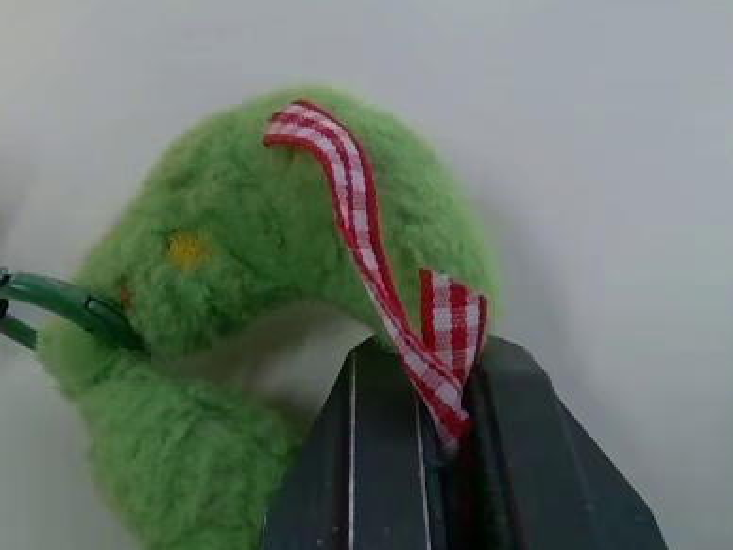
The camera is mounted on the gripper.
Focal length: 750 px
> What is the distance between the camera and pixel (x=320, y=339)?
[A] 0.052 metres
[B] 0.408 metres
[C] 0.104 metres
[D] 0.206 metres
[C] 0.104 metres
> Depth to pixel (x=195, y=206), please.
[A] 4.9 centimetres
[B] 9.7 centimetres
[B] 9.7 centimetres
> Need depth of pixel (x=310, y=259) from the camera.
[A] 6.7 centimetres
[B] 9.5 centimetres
[B] 9.5 centimetres
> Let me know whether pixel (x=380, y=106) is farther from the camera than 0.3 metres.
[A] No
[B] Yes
[A] No
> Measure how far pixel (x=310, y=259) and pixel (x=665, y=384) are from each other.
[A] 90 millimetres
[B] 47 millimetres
[B] 47 millimetres
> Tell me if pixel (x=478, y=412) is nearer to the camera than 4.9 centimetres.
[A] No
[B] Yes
[A] No
